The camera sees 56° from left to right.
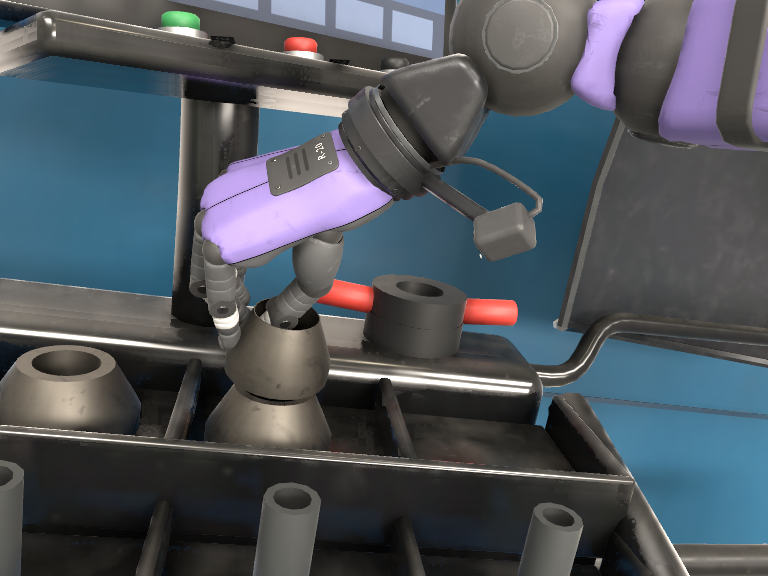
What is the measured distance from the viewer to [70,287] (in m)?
0.593

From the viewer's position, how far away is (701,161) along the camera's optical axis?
0.776 meters

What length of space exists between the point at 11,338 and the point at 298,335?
0.224 m

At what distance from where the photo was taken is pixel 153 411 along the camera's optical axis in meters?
0.503

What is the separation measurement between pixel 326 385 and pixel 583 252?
0.312m

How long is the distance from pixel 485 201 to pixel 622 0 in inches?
26.11

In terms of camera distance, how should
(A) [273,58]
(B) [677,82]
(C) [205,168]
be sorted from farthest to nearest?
(C) [205,168] > (A) [273,58] > (B) [677,82]

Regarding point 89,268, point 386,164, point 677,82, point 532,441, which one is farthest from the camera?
point 89,268

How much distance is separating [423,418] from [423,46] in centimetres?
29.2

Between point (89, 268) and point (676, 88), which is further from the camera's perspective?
point (89, 268)

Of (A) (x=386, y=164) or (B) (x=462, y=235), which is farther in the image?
(B) (x=462, y=235)

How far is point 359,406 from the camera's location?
1.843 feet

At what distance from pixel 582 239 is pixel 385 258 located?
0.346m

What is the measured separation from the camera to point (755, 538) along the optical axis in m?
1.231

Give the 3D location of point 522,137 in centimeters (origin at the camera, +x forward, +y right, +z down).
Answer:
(97.4, 18.7, -20.3)

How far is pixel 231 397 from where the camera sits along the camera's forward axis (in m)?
0.462

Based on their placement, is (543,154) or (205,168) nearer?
(205,168)

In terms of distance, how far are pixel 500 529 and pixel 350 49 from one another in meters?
0.343

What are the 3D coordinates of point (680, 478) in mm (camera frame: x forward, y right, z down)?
(1174, 483, 310)

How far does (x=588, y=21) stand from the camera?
13.11 inches

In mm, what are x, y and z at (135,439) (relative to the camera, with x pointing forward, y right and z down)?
(408, -141, 86)

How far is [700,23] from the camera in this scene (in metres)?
0.305

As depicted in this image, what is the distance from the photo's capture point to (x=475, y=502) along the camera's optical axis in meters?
0.448
